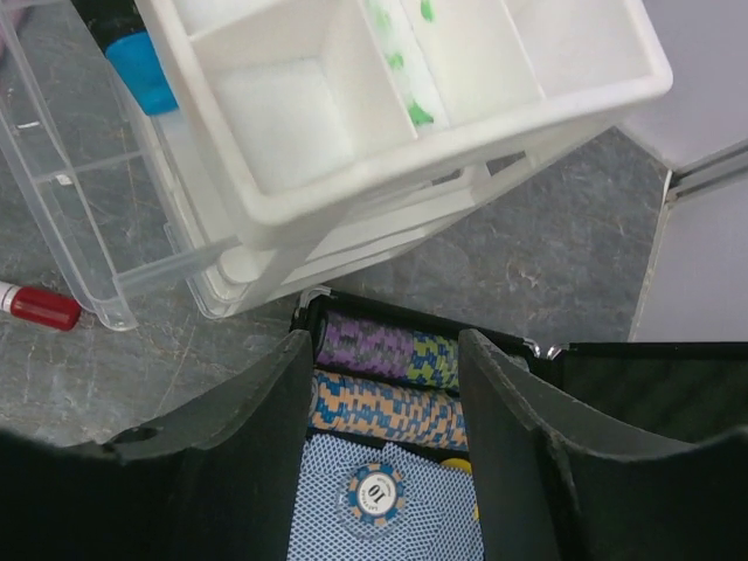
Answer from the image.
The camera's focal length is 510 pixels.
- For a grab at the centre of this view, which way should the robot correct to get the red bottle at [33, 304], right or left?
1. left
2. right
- 1
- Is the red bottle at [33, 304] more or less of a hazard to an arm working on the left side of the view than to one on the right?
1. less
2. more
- 2
